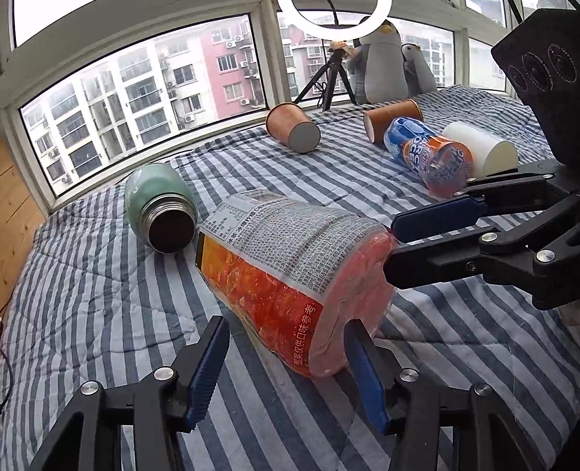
3D dist the surface at (286, 76) to the blue-orange cup @ (428, 154) = 52.2 cm.
viewer distance to the surface at (371, 401) = 7.4 cm.
the large orange plastic cup @ (285, 268) distance from lens = 10.7 cm.
depth at the green steel flask @ (160, 208) = 21.8 cm.
white cup (x, y) = (480, 148)
